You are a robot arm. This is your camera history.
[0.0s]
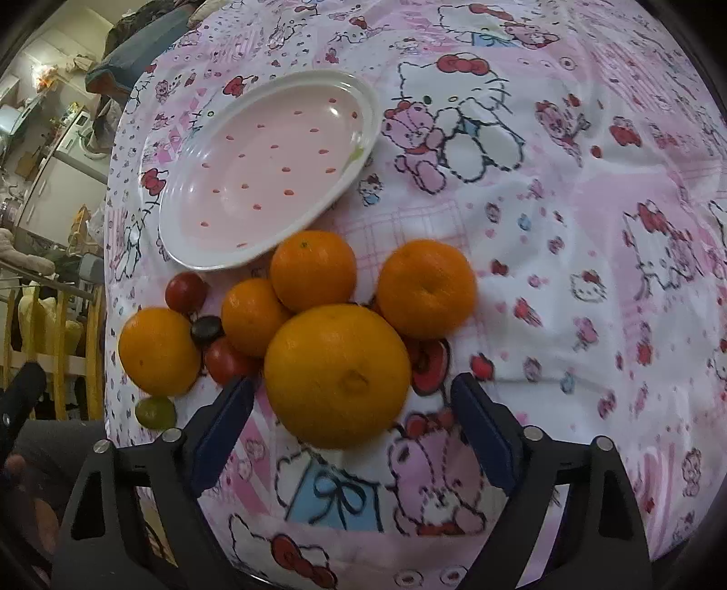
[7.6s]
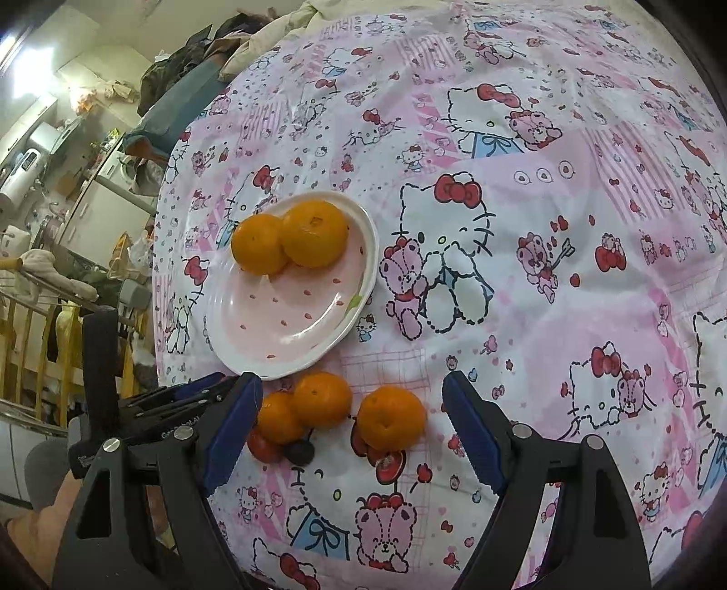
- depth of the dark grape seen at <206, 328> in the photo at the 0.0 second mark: 166 mm
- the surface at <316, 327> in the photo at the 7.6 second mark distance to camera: 244 mm
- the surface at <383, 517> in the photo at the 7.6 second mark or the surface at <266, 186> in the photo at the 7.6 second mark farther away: the surface at <266, 186> in the photo at the 7.6 second mark
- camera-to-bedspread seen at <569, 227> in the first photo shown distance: 109 mm
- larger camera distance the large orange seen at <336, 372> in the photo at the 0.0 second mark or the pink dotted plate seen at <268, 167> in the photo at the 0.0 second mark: the pink dotted plate
